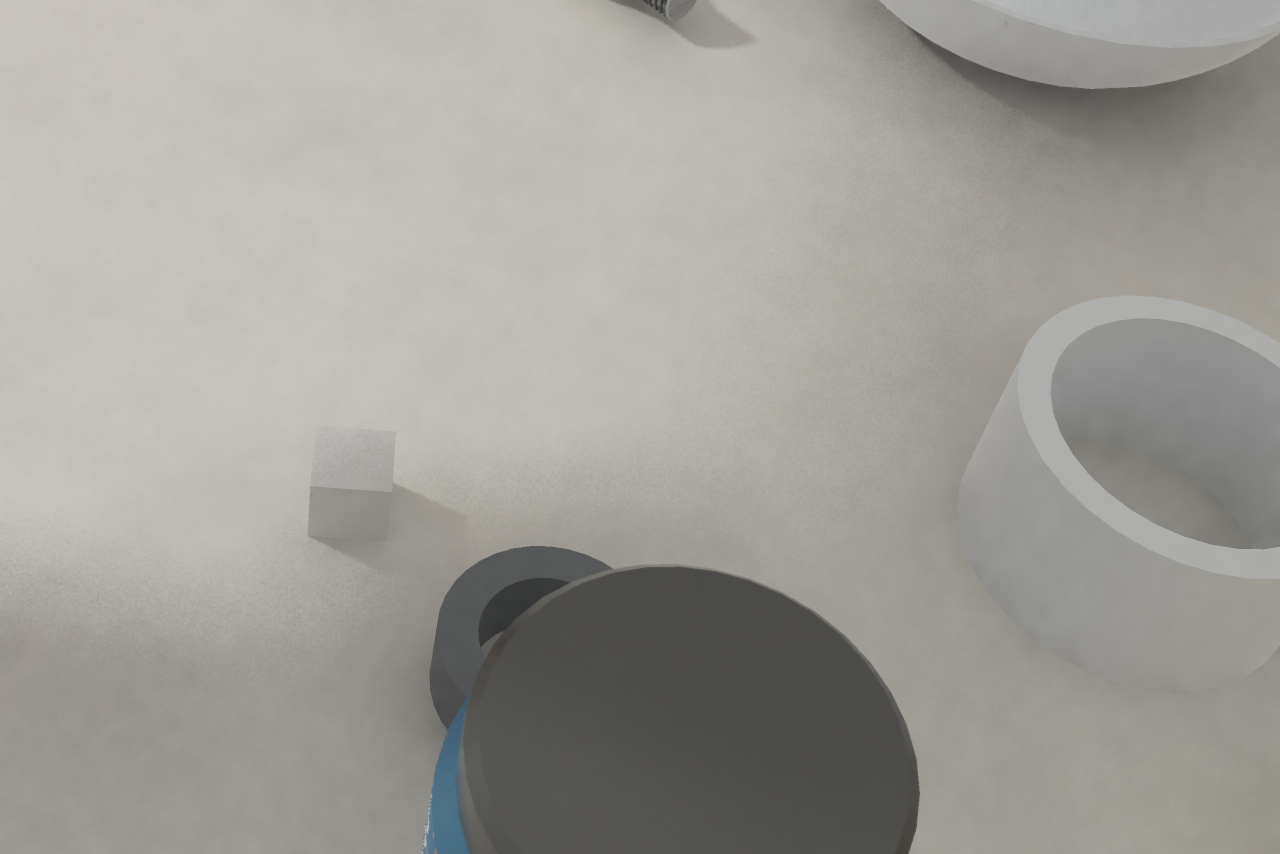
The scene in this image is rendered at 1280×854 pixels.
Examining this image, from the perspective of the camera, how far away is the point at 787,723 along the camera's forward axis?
25.3cm

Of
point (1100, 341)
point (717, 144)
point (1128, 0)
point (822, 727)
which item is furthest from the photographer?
point (1128, 0)

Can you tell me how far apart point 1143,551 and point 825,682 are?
0.541ft

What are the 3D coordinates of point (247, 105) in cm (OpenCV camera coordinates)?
(-11.8, -9.7, 51.8)

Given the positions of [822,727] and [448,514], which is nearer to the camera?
[822,727]

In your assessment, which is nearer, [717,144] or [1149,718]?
[1149,718]

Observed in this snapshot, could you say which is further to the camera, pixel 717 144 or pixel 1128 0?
pixel 1128 0

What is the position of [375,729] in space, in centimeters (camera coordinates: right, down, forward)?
(-5.9, 6.8, 38.4)

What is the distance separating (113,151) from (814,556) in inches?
9.15

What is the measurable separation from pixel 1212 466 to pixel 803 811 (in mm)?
274

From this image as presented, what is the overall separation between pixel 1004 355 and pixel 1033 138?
0.11m

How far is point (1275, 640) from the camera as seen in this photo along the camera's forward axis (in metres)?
0.43

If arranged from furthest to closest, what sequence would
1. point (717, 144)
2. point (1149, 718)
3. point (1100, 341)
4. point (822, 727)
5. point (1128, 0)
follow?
1. point (1128, 0)
2. point (717, 144)
3. point (1100, 341)
4. point (1149, 718)
5. point (822, 727)

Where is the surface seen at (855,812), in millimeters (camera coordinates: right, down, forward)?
(31, 55, 245)

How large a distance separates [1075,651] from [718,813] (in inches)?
8.33

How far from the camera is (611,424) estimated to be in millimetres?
458

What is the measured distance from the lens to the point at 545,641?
255 millimetres

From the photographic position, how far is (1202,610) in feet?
1.33

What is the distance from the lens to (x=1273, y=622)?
1.363 ft

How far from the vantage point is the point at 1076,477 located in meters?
0.41

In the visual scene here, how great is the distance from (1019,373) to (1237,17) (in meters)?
0.25

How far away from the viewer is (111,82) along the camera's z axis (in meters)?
0.51

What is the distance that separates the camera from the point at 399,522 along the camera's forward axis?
0.42m
